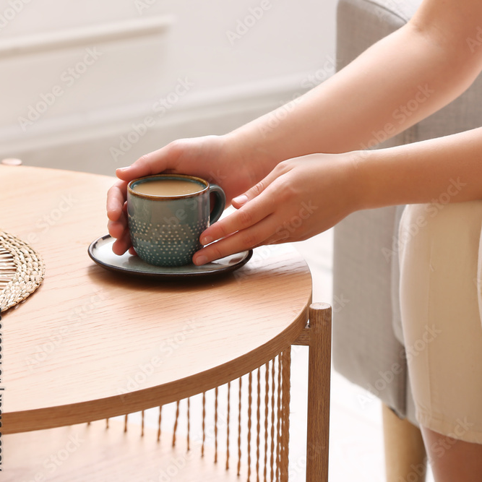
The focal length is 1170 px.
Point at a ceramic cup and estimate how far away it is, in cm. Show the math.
Position in the image: (171, 220)
Edges: (133, 245), (220, 188)
Size in the image = sqrt((220 - 133)^2 + (245 - 188)^2) = 104 px
Actual size ≈ 10.5 cm
Distance = focal length * actual size / size in the image = 1170 * 10.5 / 104 = 118.1 cm
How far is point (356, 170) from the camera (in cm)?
124.2
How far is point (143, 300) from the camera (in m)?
1.151
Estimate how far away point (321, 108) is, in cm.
138.9
